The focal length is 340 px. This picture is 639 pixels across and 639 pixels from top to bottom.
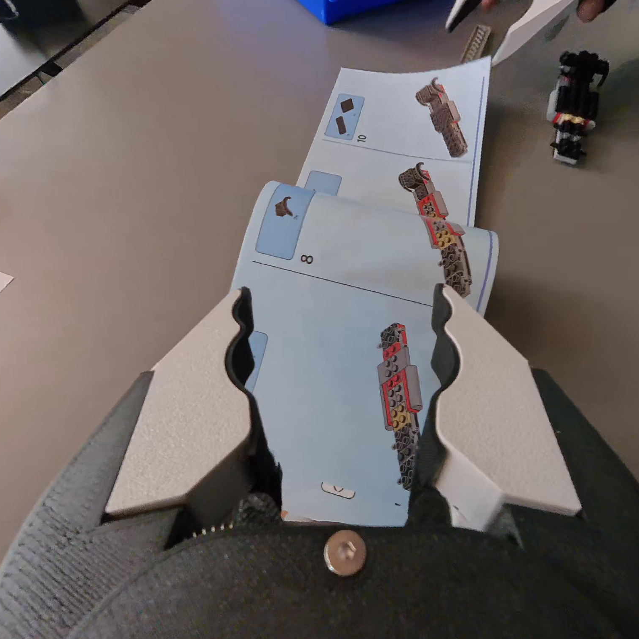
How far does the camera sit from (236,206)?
23.6cm

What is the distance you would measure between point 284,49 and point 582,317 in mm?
334

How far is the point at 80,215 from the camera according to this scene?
0.233 m

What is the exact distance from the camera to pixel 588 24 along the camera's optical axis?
13.45 inches

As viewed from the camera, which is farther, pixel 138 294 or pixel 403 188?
pixel 403 188

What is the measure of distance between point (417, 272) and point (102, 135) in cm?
25.6

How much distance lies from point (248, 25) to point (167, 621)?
1.418 ft

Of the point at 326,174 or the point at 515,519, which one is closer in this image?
the point at 515,519

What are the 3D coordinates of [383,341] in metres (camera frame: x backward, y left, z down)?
(-0.168, -0.034, 0.011)

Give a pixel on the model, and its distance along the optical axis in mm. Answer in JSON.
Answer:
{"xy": [574, 107], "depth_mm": 262}

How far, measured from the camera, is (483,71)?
0.282 meters

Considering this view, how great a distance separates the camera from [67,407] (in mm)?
179

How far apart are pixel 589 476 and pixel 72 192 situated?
0.995ft

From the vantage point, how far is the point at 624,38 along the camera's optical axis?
0.330 m

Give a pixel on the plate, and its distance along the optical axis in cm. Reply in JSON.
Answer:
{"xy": [477, 40], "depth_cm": 32.1}

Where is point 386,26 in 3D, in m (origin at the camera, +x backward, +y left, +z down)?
(-0.335, -0.070, -0.290)

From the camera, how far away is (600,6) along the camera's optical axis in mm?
230

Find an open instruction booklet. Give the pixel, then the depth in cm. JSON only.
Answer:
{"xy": [377, 269], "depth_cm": 17.0}

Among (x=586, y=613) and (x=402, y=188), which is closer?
(x=586, y=613)

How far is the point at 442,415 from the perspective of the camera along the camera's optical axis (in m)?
0.074
